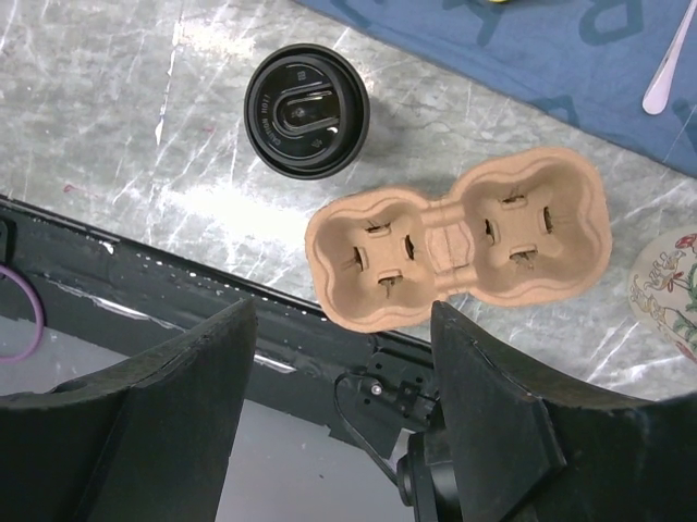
quick check: the brown pulp cup carrier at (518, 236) left or right of the tool tip
(A) left (B) right
Answer: B
What direction, left or right, puts the gripper in line with the blue cloth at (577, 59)?
(A) right (B) left
Answer: A
gripper pushed 20 in where it points... still short of the blue cloth?
(A) Yes (B) No
Answer: B
how much further does the gripper need to advance to be level with the brown pulp cup carrier
(A) 1.2 in (B) 13.0 in (C) 2.7 in (D) 5.9 in
Answer: D
